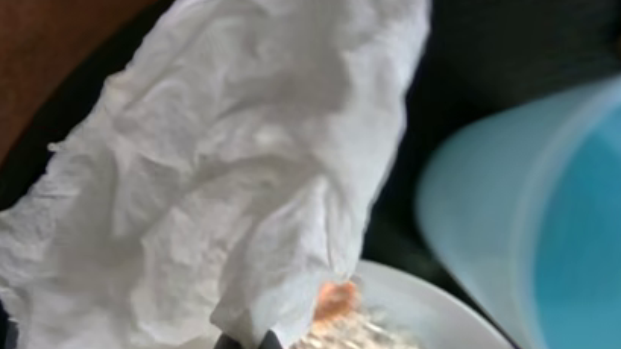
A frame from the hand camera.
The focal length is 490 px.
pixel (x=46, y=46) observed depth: 17cm
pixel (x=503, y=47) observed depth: 18cm
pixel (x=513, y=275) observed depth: 10cm
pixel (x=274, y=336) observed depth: 9cm
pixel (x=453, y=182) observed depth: 14cm
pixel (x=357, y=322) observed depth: 18cm
